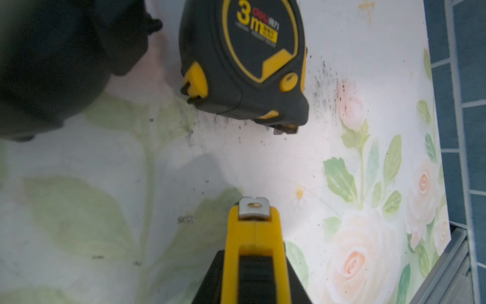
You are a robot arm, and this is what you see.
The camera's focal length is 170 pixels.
(1) Which direction and how far sideways to align the fingertips with the black tape measure at (242,41)? Report lengths in cm.
Solution: 0.2 centimeters left.
(2) How much more must the gripper move forward for its fingers to be level with the black tape measure at (242,41)? Report lengths in cm.
Solution: Roughly 1.8 centimeters.
(3) What vertical jog, in the gripper's own frame, puts the fingertips in line with the black tape measure at (242,41)? Report lengths in cm.
Solution: 9.6 centimeters up.
